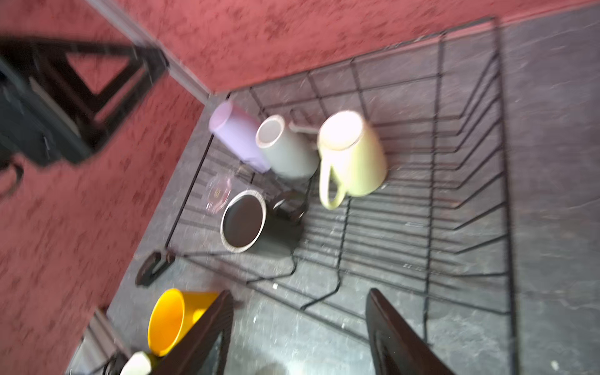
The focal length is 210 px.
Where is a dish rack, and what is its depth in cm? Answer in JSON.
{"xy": [419, 241], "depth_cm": 28.6}
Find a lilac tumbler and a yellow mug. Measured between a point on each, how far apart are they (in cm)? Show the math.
Lilac tumbler: at (232, 125), depth ≈ 35.7 cm
Yellow mug: at (351, 150), depth ≈ 24.5 cm
Difference in the image plane ≈ 18.1 cm
Depth difference = 35.7 − 24.5 = 11.2 cm
Distance = √(difference in the image plane² + depth difference²) = √(18.1² + 11.2²) = 21.3 cm
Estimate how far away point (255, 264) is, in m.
0.402
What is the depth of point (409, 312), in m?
0.263
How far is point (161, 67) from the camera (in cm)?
15.1
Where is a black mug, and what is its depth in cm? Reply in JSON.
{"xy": [261, 229], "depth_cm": 26.7}
